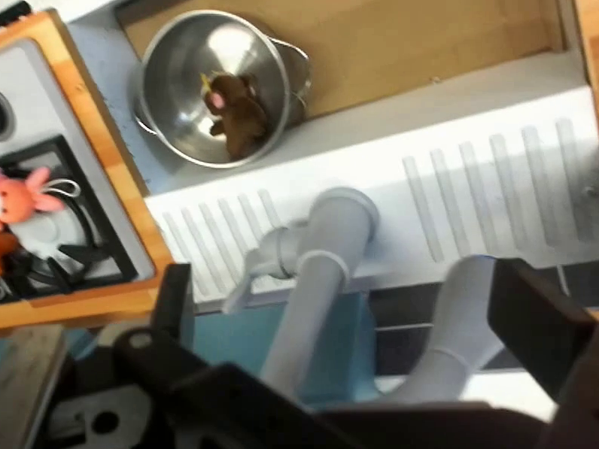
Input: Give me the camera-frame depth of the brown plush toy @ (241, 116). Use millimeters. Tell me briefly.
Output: Close to 443 mm.
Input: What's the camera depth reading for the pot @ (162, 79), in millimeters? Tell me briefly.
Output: About 445 mm.
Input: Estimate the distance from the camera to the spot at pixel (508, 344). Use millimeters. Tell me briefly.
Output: About 158 mm.
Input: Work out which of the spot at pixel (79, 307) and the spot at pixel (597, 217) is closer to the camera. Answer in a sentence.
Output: It's the spot at pixel (597, 217).
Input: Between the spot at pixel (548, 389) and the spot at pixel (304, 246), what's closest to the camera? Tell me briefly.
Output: The spot at pixel (548, 389), I think.
